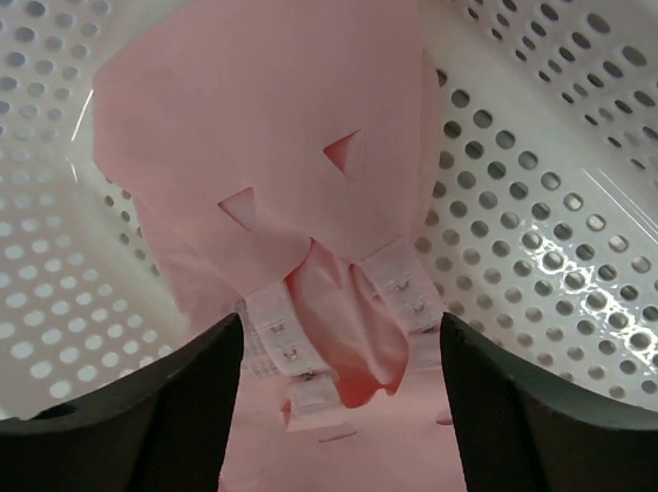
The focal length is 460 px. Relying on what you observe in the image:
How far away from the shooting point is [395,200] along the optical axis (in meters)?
0.164

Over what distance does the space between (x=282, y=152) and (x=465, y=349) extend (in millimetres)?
96

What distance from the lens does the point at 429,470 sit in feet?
0.654

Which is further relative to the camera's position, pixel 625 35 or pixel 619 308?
pixel 619 308

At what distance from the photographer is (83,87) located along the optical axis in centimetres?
20.7

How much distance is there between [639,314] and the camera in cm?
17.8

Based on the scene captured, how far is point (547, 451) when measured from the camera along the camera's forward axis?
7.0cm

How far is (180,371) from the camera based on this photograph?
0.096 meters

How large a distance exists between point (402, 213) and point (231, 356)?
0.251 ft

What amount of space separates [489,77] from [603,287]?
9.5 cm

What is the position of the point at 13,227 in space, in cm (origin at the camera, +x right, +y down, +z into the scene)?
(-14.2, -0.8, 21.0)

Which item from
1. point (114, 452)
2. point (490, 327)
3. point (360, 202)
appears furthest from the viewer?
point (490, 327)

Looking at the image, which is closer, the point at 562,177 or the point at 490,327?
the point at 562,177

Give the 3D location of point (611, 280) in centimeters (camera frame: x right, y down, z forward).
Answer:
(11.3, 1.4, 17.8)

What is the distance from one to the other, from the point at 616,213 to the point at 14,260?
0.254 m

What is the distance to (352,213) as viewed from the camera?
16.5 centimetres

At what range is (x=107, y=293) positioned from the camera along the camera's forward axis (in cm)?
22.8

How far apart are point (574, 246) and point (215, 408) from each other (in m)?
0.147

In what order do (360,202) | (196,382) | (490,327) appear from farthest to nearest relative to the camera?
(490,327), (360,202), (196,382)

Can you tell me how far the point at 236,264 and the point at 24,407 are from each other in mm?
104

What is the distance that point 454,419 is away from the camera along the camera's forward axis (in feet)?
0.425

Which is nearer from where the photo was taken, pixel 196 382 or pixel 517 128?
pixel 196 382

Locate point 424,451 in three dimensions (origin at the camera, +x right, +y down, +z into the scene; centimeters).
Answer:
(4.2, 9.1, 19.7)
